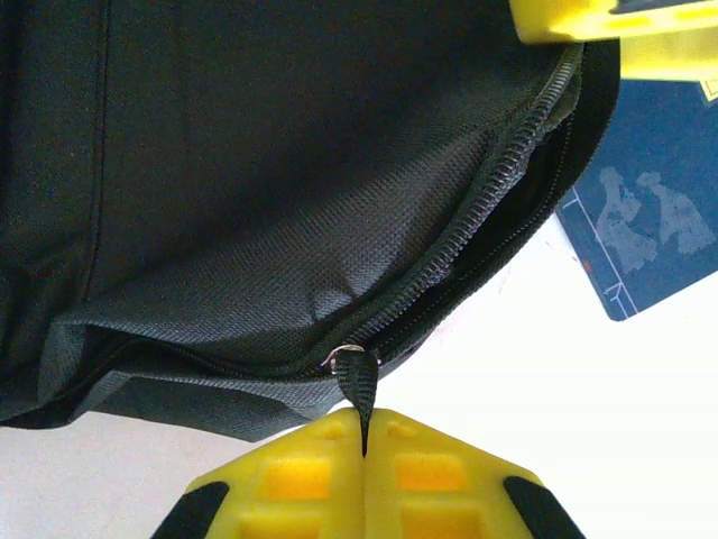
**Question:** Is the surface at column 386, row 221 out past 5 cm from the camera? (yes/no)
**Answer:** Yes

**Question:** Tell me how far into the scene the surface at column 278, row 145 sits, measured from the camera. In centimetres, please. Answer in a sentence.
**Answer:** The surface at column 278, row 145 appears at a camera distance of 19.1 cm.

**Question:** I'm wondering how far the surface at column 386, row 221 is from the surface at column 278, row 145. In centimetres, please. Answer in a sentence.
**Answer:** The segment joining the surface at column 278, row 145 and the surface at column 386, row 221 has a length of 9.4 cm.

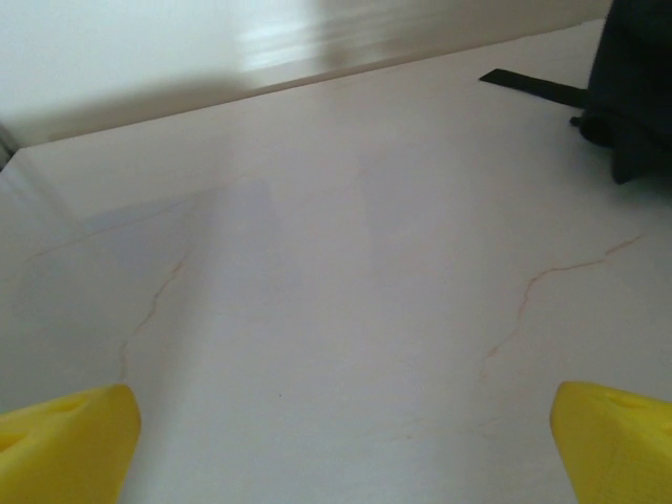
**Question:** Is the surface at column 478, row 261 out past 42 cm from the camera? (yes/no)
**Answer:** No

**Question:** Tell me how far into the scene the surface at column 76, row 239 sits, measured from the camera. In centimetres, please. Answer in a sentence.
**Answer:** The surface at column 76, row 239 appears at a camera distance of 30.5 cm.

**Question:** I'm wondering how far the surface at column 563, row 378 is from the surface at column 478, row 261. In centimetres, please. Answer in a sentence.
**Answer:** The segment joining the surface at column 478, row 261 and the surface at column 563, row 378 has a length of 7.4 cm.

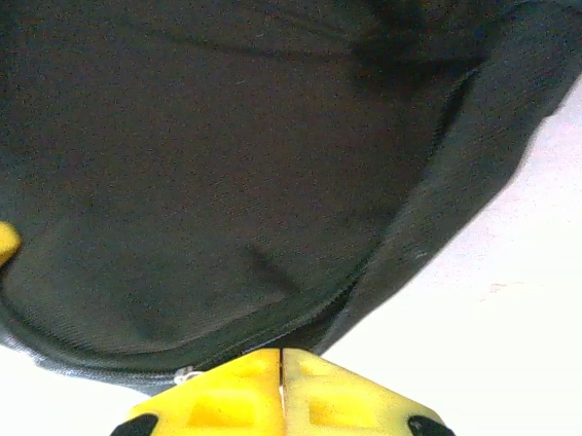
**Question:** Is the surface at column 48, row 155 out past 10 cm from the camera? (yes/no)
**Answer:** Yes

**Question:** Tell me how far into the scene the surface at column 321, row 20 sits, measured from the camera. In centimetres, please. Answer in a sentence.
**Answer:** The surface at column 321, row 20 appears at a camera distance of 18.5 cm.

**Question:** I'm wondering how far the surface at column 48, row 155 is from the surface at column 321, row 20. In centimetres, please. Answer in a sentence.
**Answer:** The segment joining the surface at column 321, row 20 and the surface at column 48, row 155 has a length of 16.3 cm.

